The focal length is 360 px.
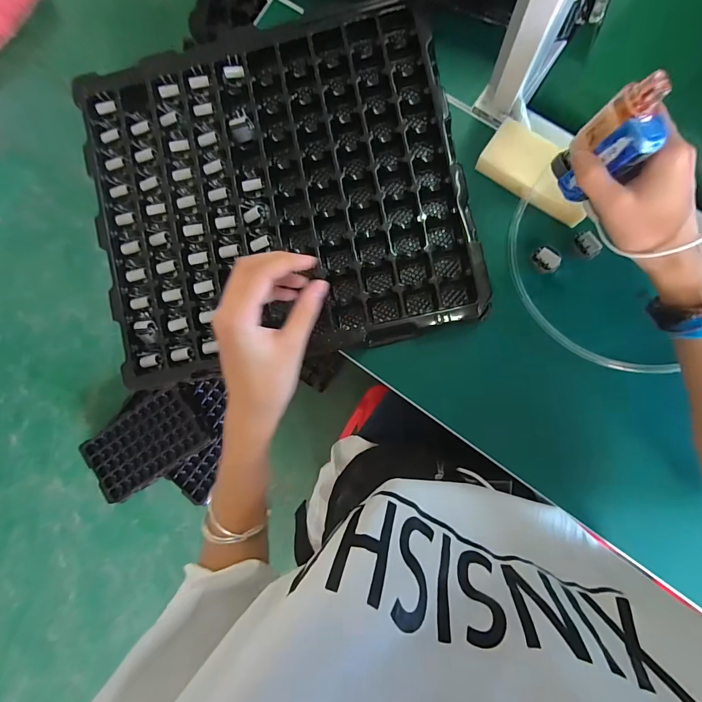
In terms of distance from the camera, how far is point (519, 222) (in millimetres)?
361

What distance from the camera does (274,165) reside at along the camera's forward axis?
1.264ft

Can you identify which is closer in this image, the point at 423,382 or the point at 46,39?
the point at 423,382

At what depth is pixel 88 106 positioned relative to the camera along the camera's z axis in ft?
1.322

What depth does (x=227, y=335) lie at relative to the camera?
0.262 m

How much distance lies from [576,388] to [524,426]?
0.066 m

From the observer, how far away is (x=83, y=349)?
1359 mm

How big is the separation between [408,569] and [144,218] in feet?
1.403

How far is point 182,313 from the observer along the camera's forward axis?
15.92 inches

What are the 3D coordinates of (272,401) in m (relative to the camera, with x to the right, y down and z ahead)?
(-0.057, 0.037, 0.273)

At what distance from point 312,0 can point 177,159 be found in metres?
0.235

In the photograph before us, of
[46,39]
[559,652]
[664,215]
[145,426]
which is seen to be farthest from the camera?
[46,39]

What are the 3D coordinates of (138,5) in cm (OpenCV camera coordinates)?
(-74.8, -122.1, 126.3)

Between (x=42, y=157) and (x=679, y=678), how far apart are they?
196.5 centimetres

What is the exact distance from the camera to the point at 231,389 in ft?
0.918

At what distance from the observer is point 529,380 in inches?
15.08

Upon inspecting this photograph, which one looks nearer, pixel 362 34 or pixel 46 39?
pixel 362 34

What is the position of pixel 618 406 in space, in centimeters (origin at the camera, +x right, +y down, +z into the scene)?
(26.8, 5.6, 35.5)

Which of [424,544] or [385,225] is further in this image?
[385,225]

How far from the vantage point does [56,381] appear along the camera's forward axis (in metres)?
1.337

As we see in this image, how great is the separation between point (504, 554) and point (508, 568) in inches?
0.62

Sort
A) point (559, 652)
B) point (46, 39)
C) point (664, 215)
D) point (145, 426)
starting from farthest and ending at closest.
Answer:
point (46, 39) > point (145, 426) > point (664, 215) > point (559, 652)

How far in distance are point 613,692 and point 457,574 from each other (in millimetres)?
100
